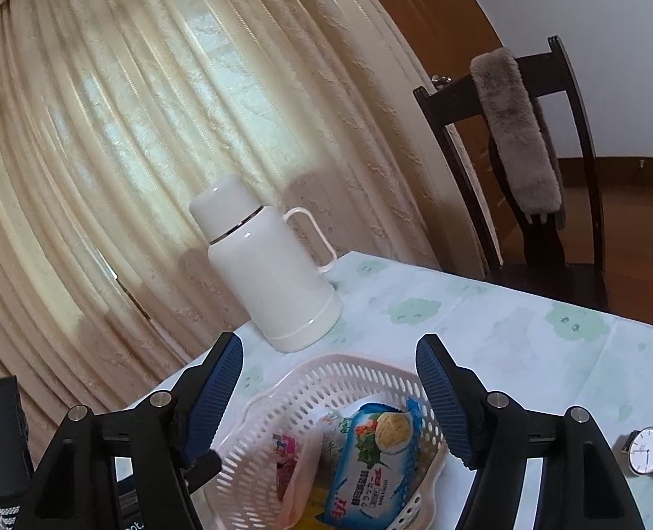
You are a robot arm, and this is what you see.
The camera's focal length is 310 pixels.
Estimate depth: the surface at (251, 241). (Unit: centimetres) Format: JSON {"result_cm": 37.0}
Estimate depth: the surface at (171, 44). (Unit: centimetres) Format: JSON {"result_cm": 70.0}
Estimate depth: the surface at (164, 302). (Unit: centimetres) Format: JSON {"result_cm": 79.6}
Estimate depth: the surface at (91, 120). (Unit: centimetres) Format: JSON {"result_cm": 67.6}
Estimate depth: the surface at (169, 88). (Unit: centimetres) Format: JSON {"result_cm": 74.5}
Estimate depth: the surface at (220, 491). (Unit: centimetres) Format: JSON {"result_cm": 17.6}
